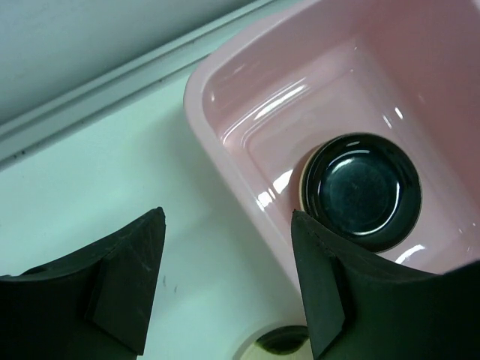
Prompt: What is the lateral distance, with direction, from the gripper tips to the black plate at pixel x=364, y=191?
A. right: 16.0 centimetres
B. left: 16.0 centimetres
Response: A

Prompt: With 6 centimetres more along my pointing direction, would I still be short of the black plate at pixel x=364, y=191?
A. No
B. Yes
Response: B

